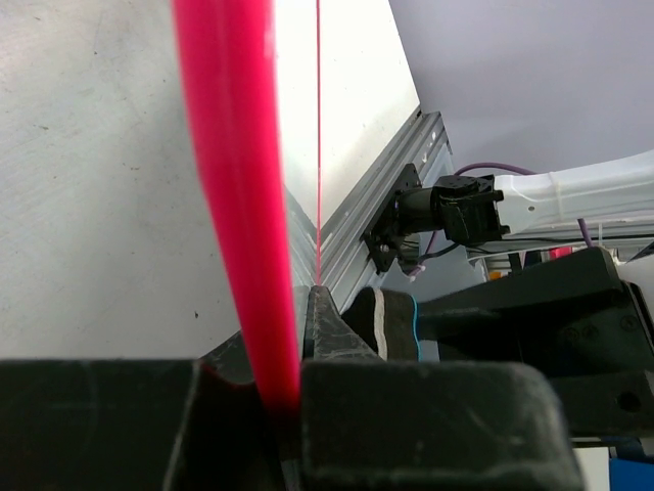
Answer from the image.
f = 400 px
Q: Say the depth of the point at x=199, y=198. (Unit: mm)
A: Roughly 317 mm
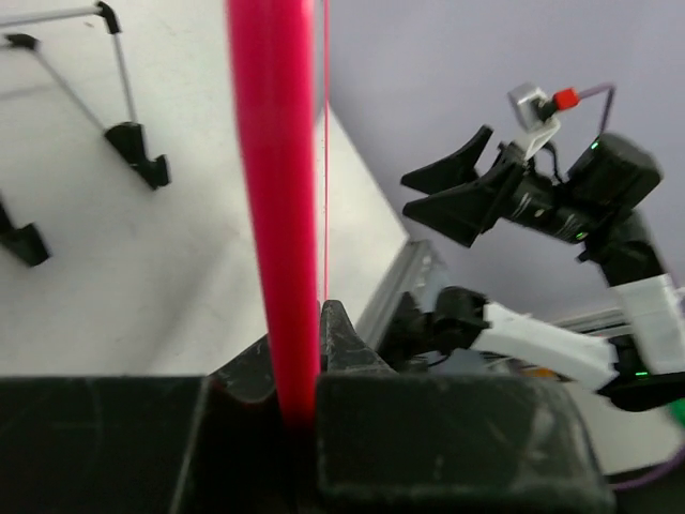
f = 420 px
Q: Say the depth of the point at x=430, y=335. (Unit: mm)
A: Roughly 626 mm
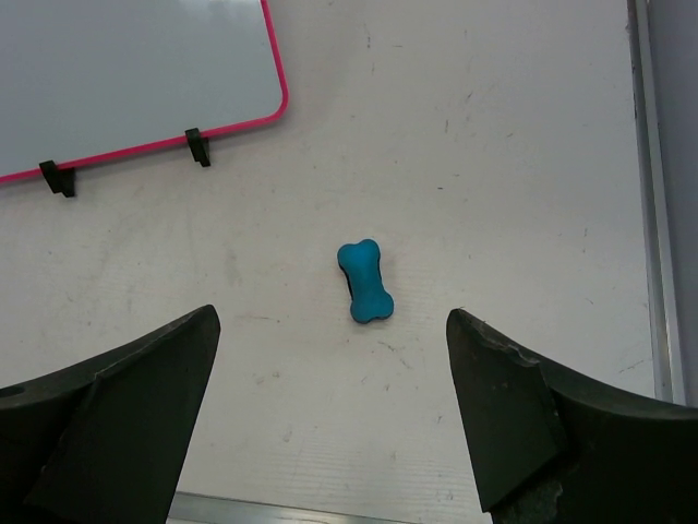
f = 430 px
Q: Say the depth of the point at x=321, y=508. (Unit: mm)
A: Roughly 360 mm
